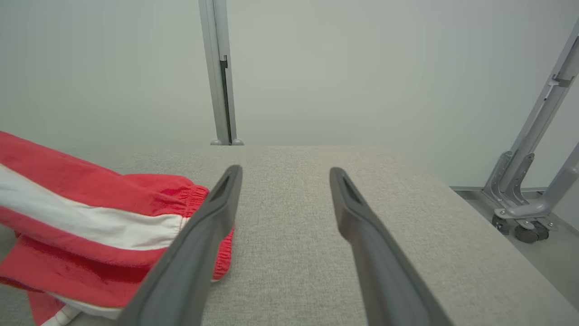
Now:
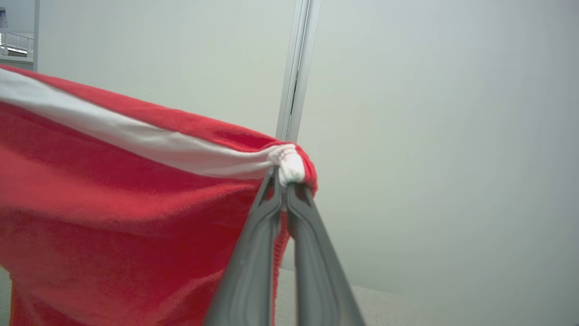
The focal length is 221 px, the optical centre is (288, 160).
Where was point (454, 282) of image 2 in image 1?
[405, 140]
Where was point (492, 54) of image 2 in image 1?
out of view
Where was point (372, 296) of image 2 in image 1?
[324, 150]
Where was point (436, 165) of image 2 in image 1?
[385, 18]
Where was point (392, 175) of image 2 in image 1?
[341, 39]
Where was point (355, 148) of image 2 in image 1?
[297, 12]
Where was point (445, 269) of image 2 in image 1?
[397, 130]
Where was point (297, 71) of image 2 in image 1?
out of view
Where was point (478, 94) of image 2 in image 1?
out of view
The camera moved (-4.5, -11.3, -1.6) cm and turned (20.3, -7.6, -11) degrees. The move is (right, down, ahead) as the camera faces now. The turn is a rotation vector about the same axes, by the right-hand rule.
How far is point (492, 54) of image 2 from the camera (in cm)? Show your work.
Same point in image 1: out of view, so can't triangulate
Depth ≈ 56.4 cm
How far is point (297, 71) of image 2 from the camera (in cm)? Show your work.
Same point in image 1: out of view, so can't triangulate
Depth ≈ 66.8 cm
